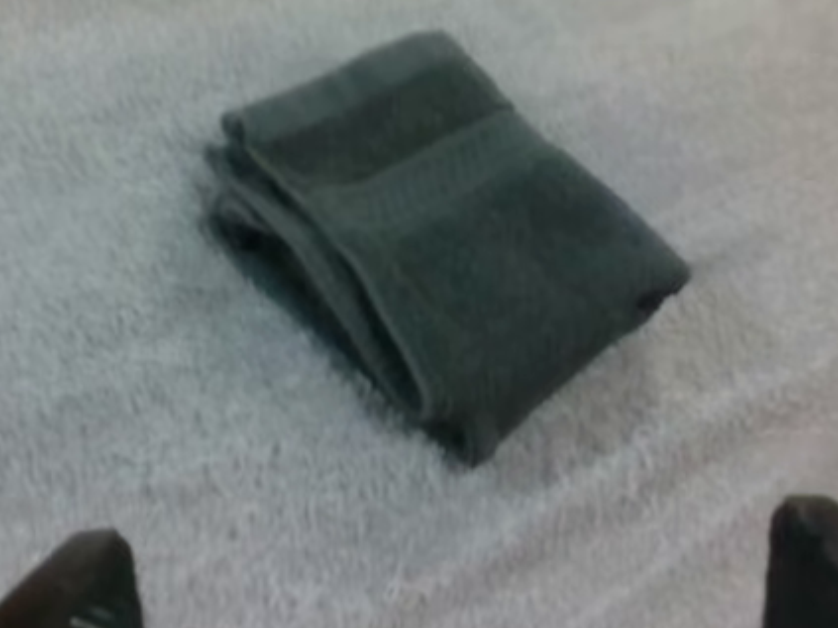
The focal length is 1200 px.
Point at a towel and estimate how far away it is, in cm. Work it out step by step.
Position in the image: (401, 207)
Opposite edges: (285, 93), (576, 369)
Size in the image = sqrt((576 - 285)^2 + (369 - 93)^2) = 401 px
Actual size ≈ 15.0 cm
Distance = focal length * actual size / size in the image = 1200 * 15.0 / 401 = 44.9 cm
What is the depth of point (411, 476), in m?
0.390
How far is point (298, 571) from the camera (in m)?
0.357
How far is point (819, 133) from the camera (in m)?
0.586
